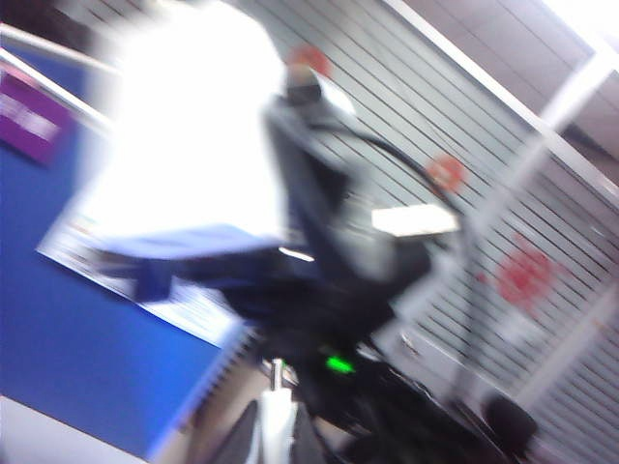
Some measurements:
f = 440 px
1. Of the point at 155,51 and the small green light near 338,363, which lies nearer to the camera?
The point at 155,51.
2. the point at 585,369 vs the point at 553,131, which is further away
The point at 585,369.
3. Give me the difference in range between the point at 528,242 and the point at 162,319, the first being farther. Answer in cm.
Around 133.6 cm.
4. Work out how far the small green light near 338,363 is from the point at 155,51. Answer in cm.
Around 19.5 cm.
